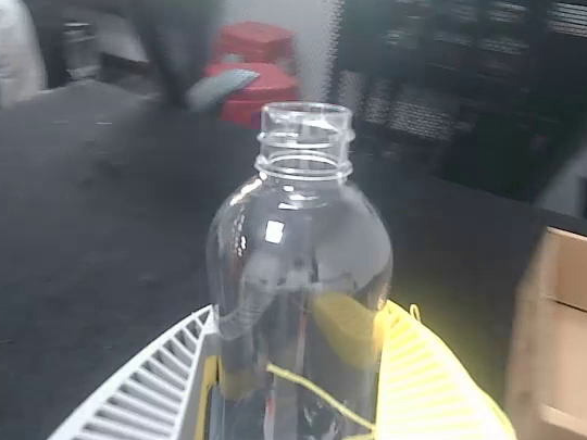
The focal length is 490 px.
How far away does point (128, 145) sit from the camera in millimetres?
448

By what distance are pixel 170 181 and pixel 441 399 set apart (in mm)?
344

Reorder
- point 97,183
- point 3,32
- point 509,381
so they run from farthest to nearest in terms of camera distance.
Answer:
point 3,32, point 97,183, point 509,381

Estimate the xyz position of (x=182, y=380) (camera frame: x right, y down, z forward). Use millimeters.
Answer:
(-22, 32, 96)

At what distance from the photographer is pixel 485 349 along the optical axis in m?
0.289

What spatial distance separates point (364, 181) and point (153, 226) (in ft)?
0.605

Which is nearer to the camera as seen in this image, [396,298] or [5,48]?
[396,298]

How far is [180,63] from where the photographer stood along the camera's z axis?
0.537m

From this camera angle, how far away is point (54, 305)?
0.935 feet

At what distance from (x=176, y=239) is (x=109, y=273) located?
0.052 m

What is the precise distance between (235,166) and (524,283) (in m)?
0.246

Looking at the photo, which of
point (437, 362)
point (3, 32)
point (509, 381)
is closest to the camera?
point (437, 362)

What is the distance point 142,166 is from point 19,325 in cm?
18.2

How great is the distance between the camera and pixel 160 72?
0.546 m

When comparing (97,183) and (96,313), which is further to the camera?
(97,183)

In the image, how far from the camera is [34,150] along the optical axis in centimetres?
42.5

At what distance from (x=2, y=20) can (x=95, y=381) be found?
4.873 ft

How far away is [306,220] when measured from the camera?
0.095m

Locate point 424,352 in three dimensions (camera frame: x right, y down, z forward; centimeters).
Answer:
(2.7, 2.8, 10.3)

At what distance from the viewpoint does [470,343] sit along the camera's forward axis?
290mm

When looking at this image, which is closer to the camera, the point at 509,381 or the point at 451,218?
the point at 509,381

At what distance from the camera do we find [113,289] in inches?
11.77

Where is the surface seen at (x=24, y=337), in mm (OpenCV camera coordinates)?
(-144, 63, 265)
